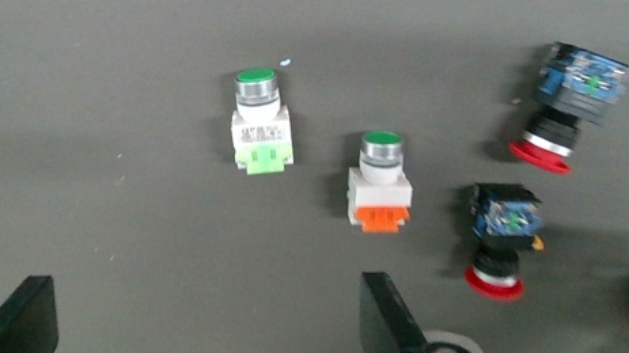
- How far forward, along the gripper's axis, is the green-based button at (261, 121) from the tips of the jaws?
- 166 millimeters
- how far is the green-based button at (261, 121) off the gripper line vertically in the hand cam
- Up by 41 millimeters
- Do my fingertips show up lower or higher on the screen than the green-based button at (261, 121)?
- Lower
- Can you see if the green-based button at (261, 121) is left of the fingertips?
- No
